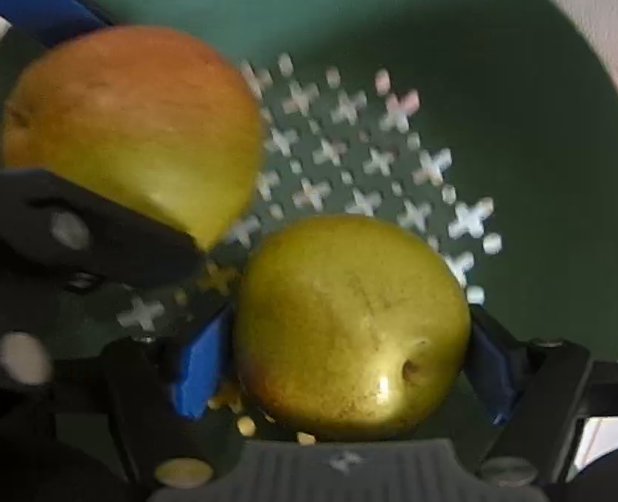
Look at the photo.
Q: Which one is closer to the lens, the yellow-green pear @ (352, 325) or the point at (273, 12), in this image?
A: The yellow-green pear @ (352, 325)
Q: For this photo, is the point at (508, 258) or the point at (259, 267) closer to the camera?
A: The point at (259, 267)
Q: Which one is less deep in the scene, the point at (365, 29) or the point at (482, 364)?
A: The point at (482, 364)
Q: What's the z-distance of the point at (395, 49) from the camera?
A: Approx. 8.1 in
Q: Judge whether the point at (31, 115) lies more than 3.4 in away from the camera. Yes or no?
A: Yes
Q: Length of the straight line joining the point at (508, 258) and the yellow-green pear @ (352, 325)?
A: Approx. 4.2 in
